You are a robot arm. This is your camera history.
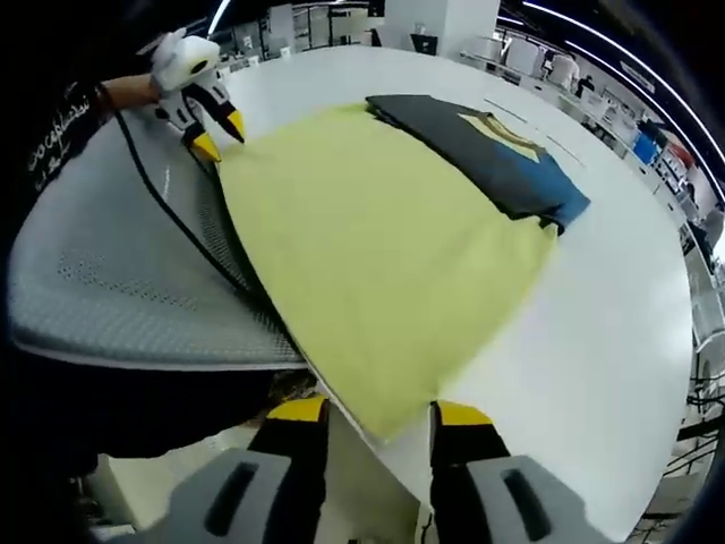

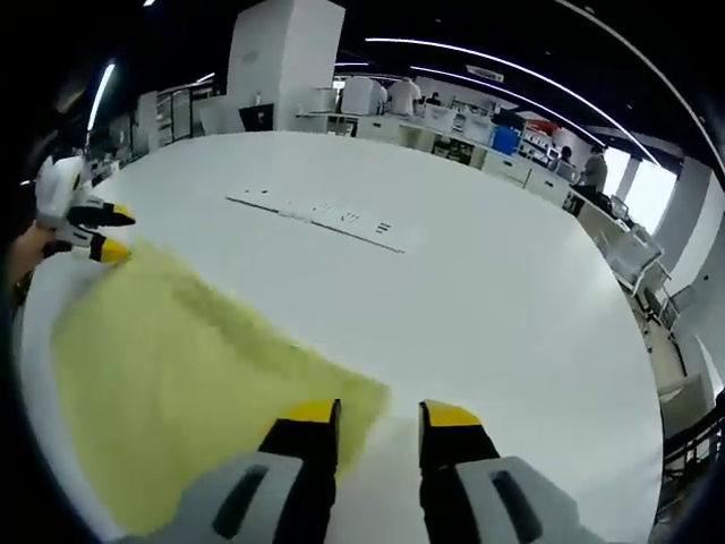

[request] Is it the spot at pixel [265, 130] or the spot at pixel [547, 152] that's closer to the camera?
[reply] The spot at pixel [265, 130].
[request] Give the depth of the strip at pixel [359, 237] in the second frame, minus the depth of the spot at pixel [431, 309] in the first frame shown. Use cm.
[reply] 11.7 centimetres.
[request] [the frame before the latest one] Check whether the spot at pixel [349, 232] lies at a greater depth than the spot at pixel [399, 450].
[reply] Yes.
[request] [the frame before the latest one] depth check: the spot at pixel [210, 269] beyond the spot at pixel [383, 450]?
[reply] Yes.
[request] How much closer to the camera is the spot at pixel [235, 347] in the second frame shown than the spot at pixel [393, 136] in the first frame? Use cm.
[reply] 9.9 centimetres.
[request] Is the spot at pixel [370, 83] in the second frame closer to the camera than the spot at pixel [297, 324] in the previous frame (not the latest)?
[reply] No.
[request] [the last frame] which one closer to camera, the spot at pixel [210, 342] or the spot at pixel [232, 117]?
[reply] The spot at pixel [210, 342].
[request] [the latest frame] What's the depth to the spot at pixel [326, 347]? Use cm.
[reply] ~16.0 centimetres.
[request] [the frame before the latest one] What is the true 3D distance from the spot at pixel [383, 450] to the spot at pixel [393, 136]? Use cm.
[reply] ~30.0 centimetres.
